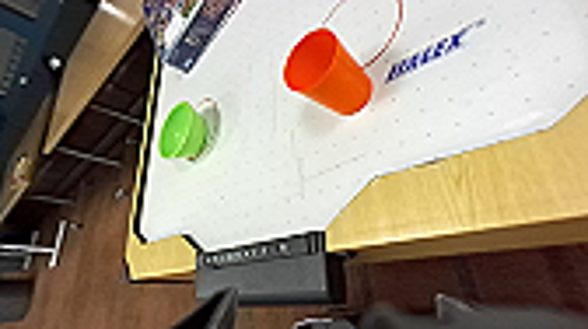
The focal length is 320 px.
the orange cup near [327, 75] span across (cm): 5.4
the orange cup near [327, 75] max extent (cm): 9.5
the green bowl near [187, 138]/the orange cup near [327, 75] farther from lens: green bowl
